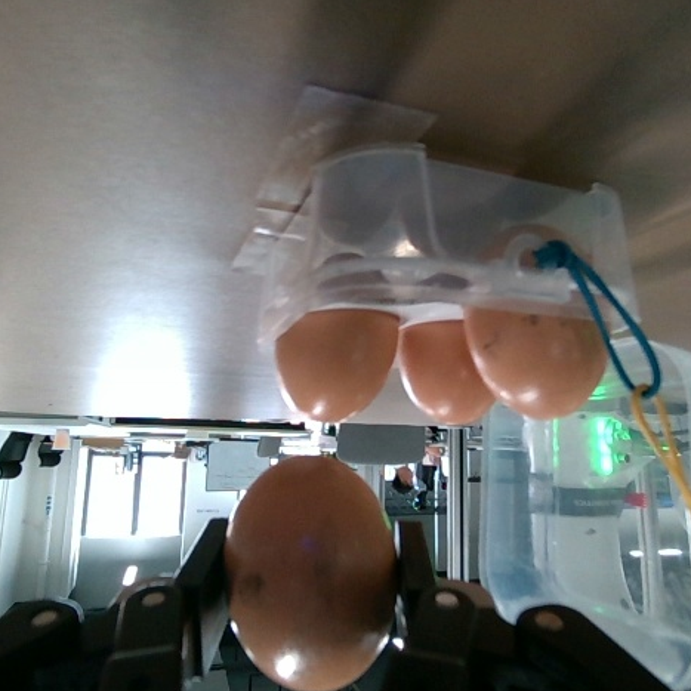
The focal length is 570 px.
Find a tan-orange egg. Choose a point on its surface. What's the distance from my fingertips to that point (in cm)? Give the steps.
Where the fingertips would meet: pixel (318, 551), depth ≈ 16.4 cm
Tan-orange egg: pixel (446, 388), depth ≈ 19.8 cm
Ahead = object depth − fingertip depth = 19.8 − 16.4 = 3.4 cm
Right of the fingertips ≈ 4.2 cm
Down from the fingertips ≈ -4.4 cm
Total distance = √(ahead² + right² + down²) = √(3.4² + 4.2² + (-4.4)²) = 7.0 cm
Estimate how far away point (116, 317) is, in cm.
32.4
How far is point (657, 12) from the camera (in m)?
0.095
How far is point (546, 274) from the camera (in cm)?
14.0
